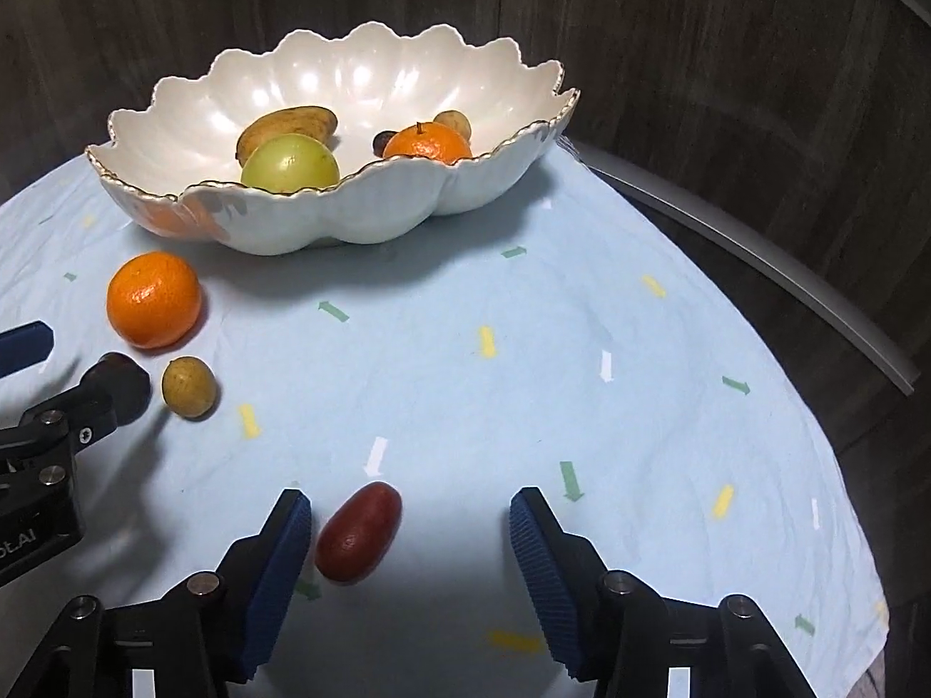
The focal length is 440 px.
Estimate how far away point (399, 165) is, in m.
0.13
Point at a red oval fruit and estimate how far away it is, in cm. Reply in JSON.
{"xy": [357, 536], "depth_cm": 11.8}
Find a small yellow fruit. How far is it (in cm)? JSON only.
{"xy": [190, 391], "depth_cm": 14.6}
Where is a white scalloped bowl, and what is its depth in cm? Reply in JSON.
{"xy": [167, 165], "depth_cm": 22.8}
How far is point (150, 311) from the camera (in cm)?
15.8
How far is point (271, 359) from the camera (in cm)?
17.2
